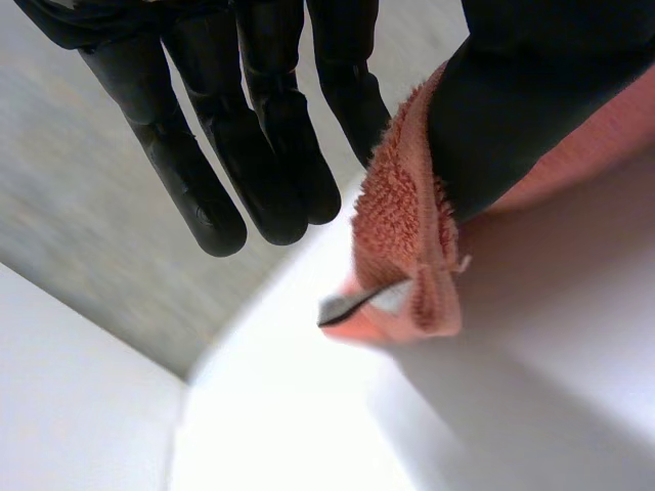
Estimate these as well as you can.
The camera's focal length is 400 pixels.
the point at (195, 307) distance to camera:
720 mm.
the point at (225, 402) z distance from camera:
535 mm.
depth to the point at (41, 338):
544 mm.
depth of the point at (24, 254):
634 mm.
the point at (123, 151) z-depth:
644 mm.
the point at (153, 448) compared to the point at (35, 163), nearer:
The point at (153, 448).
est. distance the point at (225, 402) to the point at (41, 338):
268 mm.
